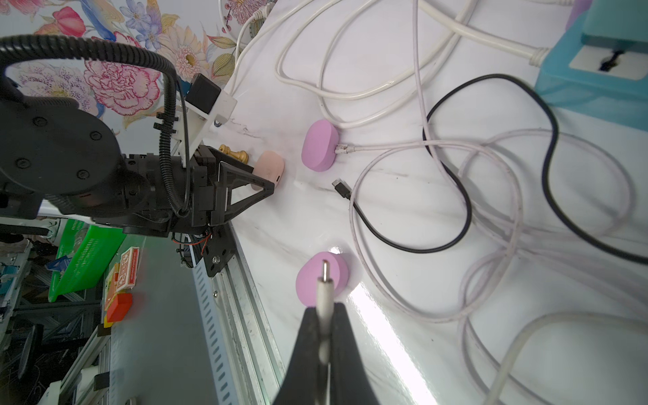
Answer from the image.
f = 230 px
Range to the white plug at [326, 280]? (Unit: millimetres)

It's about 81 millimetres away.

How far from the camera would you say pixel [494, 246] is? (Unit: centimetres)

I'd estimate 17.1 centimetres.

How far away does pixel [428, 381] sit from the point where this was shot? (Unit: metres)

About 0.175 metres from the camera.

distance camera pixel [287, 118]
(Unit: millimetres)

Around 357 millimetres.

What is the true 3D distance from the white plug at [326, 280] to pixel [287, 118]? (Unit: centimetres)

Roughly 31.3 centimetres.

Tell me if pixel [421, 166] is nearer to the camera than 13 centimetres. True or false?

False.

